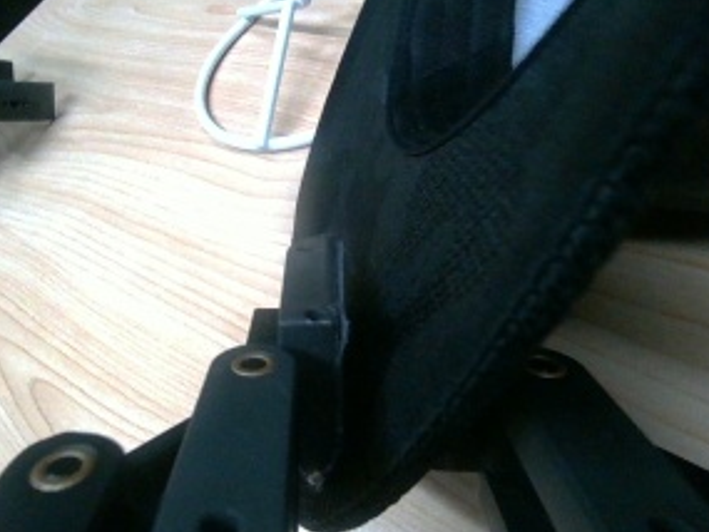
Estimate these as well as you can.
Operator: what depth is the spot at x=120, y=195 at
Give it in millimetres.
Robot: 257 millimetres, roughly.
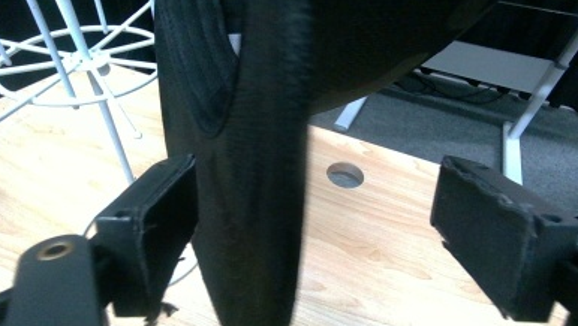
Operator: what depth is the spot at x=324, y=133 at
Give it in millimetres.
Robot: 509 millimetres, roughly.
